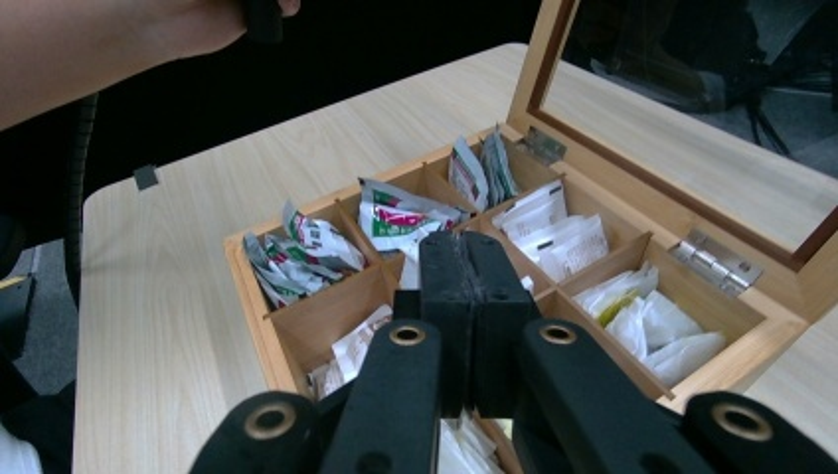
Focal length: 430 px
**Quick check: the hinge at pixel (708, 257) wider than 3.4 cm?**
no

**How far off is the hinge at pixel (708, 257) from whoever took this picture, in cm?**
Somewhere near 22.8 cm.

